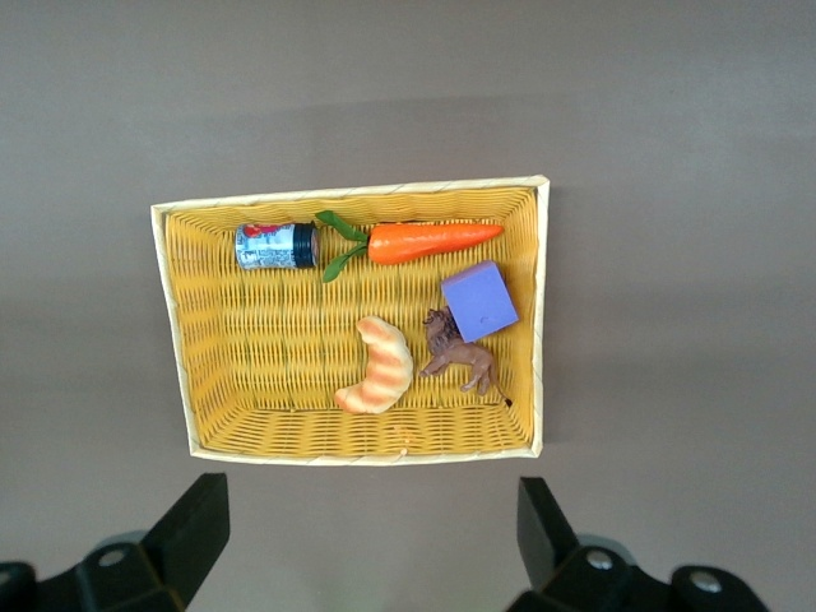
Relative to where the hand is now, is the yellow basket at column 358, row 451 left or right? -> My answer: left.
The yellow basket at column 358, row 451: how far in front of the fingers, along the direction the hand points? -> Roughly 0.366 metres.
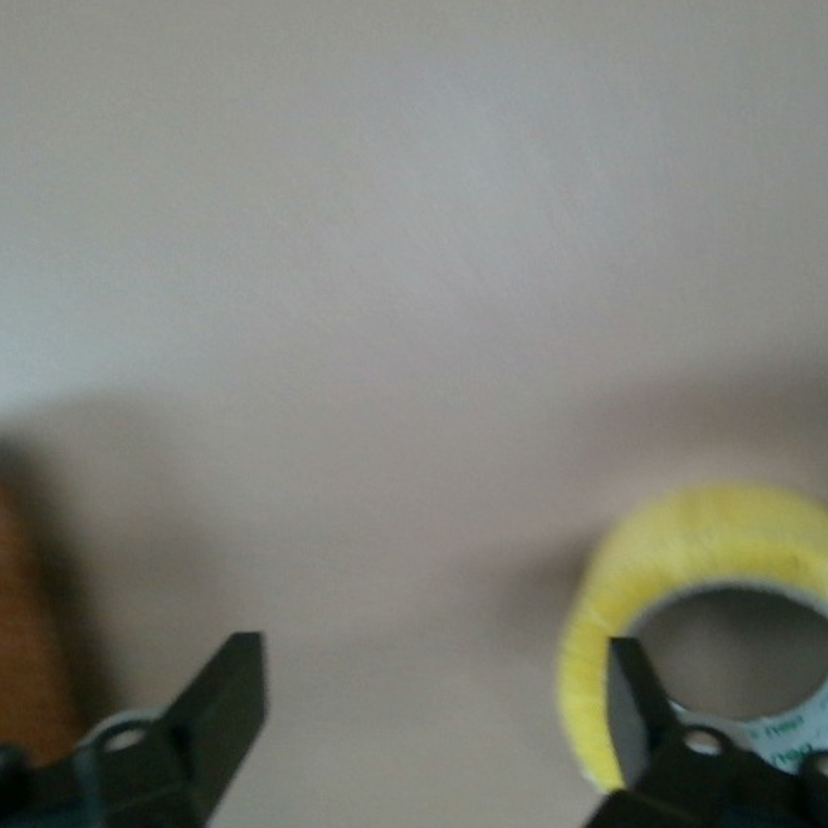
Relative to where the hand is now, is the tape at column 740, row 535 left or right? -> My answer: right.
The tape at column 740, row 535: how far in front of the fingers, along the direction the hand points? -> Roughly 0.018 metres.
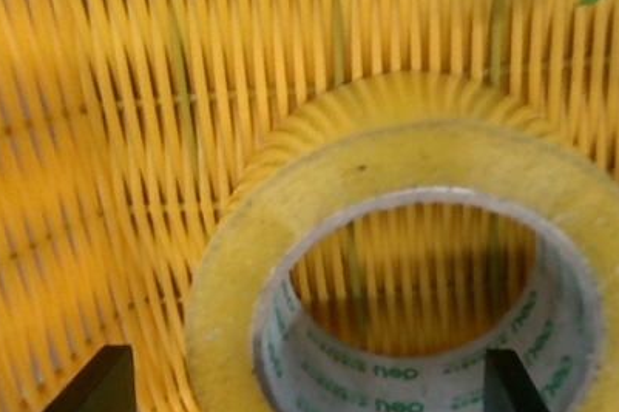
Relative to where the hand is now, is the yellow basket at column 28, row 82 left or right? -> My answer: left.
